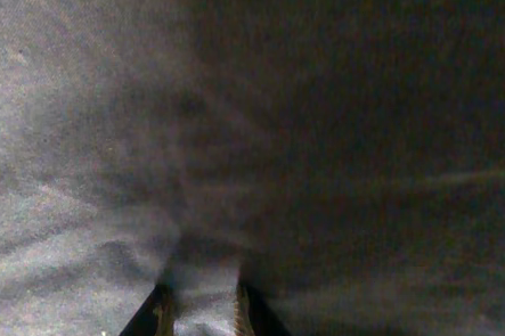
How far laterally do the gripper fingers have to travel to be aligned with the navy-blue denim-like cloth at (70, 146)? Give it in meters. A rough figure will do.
Left: 0.03m.
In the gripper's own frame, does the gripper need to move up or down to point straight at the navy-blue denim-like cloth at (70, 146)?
Up.
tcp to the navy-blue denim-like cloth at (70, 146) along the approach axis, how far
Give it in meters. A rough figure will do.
~0.01m.
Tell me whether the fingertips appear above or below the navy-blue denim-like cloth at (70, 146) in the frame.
Below.
